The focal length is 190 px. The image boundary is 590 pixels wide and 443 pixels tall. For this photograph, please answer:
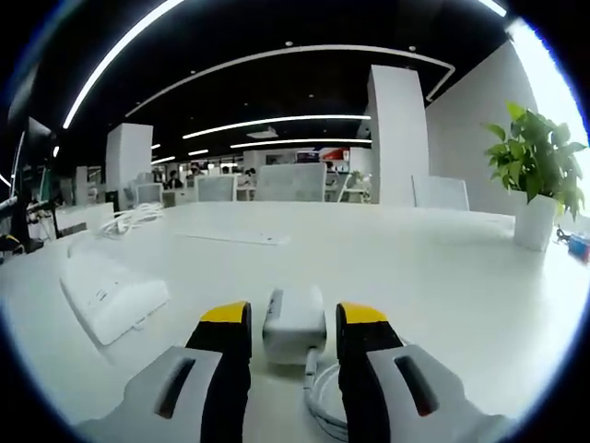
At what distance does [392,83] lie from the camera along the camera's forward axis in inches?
79.41

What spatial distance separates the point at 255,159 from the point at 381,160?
3187mm

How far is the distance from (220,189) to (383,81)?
2.645 metres

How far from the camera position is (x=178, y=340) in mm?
110

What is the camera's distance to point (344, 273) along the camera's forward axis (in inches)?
8.94

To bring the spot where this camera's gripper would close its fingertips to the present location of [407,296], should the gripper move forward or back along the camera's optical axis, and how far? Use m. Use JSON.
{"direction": "forward", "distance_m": 0.040}

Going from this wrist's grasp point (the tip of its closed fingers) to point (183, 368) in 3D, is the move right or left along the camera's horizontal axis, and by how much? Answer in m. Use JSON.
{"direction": "left", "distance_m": 0.050}

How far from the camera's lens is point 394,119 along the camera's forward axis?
2148 millimetres

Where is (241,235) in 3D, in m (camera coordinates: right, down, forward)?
(-0.105, 0.029, 0.378)

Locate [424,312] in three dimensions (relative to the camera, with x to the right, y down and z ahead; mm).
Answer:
(124, 86, 139)

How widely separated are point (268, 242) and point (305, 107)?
4.257 m

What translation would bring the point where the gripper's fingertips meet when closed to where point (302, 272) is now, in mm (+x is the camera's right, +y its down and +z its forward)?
(0, 7, 105)

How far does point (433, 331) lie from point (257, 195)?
3.867 ft

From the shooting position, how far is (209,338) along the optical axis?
2.63 inches

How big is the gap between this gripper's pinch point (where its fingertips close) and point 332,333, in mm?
36

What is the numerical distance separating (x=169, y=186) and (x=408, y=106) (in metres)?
5.309

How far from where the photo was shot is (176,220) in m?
0.534

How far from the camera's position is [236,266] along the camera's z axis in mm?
247

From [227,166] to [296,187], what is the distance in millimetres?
4103

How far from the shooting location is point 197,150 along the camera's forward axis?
181.01 inches

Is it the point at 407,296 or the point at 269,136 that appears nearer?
the point at 407,296

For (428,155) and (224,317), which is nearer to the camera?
(224,317)

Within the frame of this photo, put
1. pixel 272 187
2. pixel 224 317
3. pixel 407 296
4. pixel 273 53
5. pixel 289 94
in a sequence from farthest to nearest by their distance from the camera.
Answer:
pixel 289 94
pixel 273 53
pixel 272 187
pixel 407 296
pixel 224 317

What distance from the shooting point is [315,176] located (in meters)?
1.081

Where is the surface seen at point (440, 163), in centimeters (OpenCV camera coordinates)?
(236.5, -92.8, 239.4)

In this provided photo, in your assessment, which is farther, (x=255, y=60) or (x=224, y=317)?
(x=255, y=60)

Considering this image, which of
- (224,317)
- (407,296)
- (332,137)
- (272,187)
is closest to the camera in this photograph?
(224,317)
